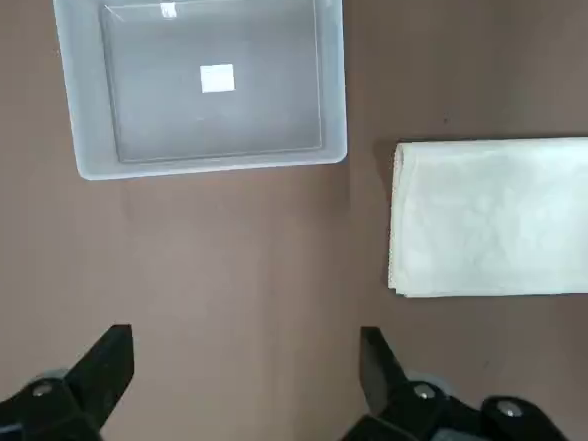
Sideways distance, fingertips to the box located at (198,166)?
Left: 85 mm

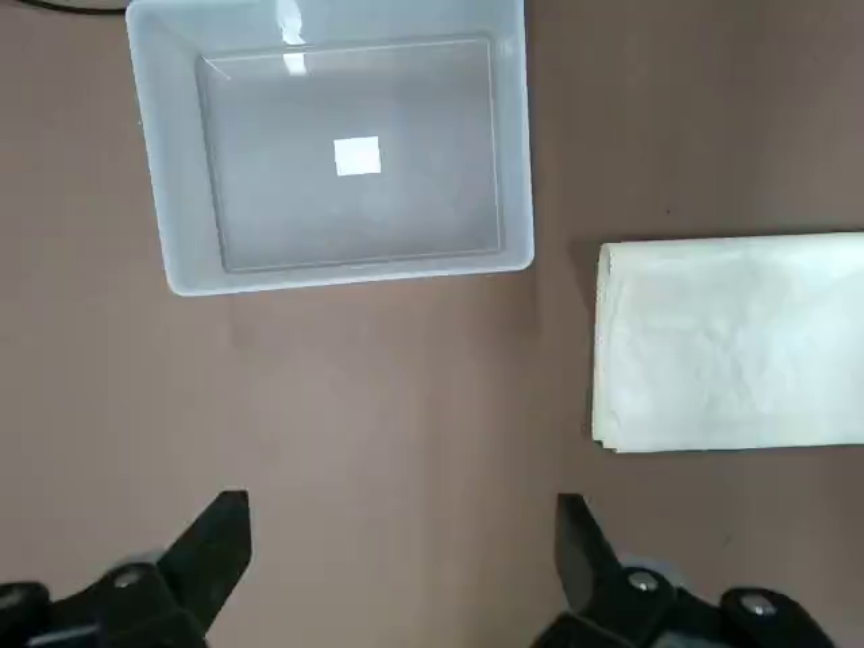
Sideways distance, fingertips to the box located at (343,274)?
Left: 81 mm

